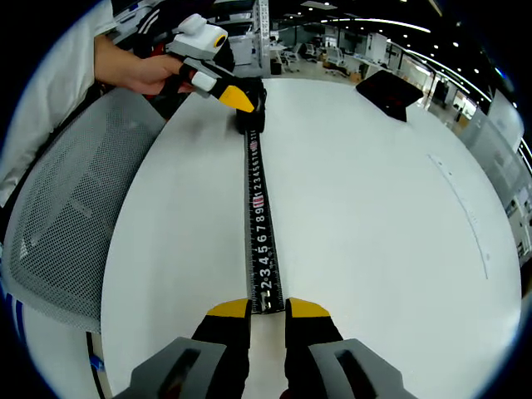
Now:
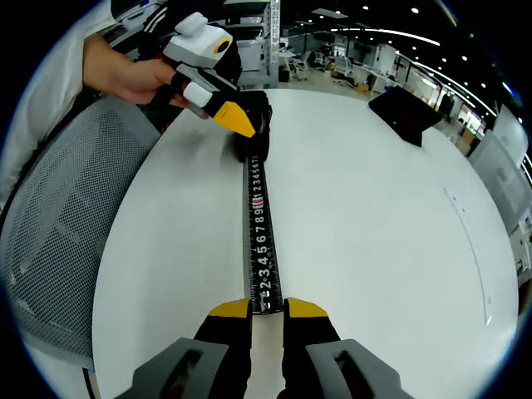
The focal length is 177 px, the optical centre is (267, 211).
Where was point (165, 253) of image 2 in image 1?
[179, 208]
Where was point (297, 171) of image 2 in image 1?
[291, 140]
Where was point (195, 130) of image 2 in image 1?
[201, 114]
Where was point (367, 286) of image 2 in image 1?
[361, 225]
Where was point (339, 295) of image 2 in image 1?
[336, 231]
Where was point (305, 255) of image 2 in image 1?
[303, 199]
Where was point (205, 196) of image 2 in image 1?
[214, 162]
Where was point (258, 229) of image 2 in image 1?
moved
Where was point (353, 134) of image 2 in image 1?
[341, 112]
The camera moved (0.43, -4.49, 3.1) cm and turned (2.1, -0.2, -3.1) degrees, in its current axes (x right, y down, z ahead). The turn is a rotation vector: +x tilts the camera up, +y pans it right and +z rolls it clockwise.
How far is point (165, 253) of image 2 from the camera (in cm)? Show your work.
Match in image 1: (179, 208)
Lens distortion: too large to triangulate
Depth ≈ 15.4 cm
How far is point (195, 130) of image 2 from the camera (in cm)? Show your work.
Match in image 1: (201, 114)
Lens distortion: too large to triangulate
Depth ≈ 29.4 cm
